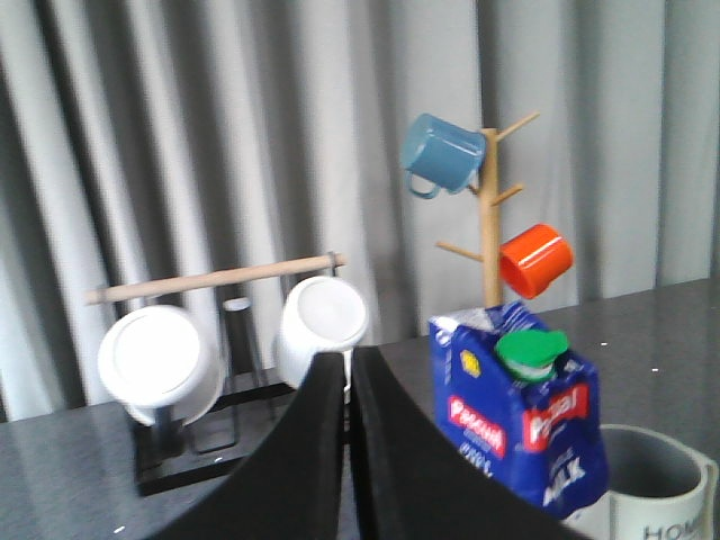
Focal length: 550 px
Query: I'd like to know which is nearer the camera: the point at 484,351 or the point at 486,131.
[a] the point at 484,351
[b] the point at 486,131
Result: [a]
Query: The point at 275,326 and the point at 578,394: which is further from the camera?
[a] the point at 578,394
[b] the point at 275,326
Result: [b]
Query: Tell me if the point at 610,492 is beyond 20 centimeters from the camera.
[a] No
[b] Yes
Result: [b]
Query: camera to the point at 662,358 distance pls
[a] 67.3 centimeters
[b] 47.8 centimeters
[c] 33.9 centimeters
[d] 94.9 centimeters
Result: [a]
